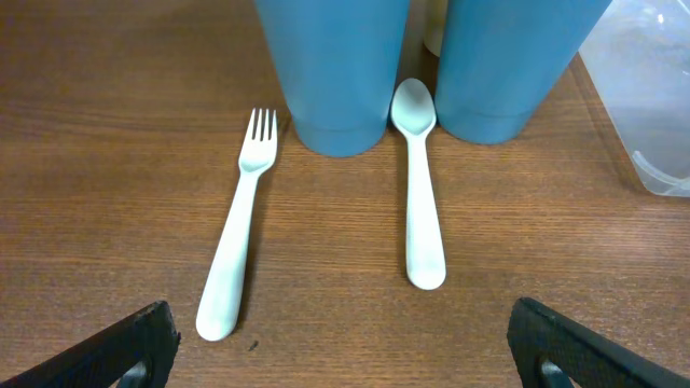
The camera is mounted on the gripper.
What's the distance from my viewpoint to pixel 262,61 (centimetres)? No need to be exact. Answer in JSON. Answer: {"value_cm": 31}
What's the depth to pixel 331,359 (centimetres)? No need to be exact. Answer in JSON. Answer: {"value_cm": 18}
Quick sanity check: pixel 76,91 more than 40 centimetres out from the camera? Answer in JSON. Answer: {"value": false}
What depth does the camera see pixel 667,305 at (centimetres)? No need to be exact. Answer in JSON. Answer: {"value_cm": 19}
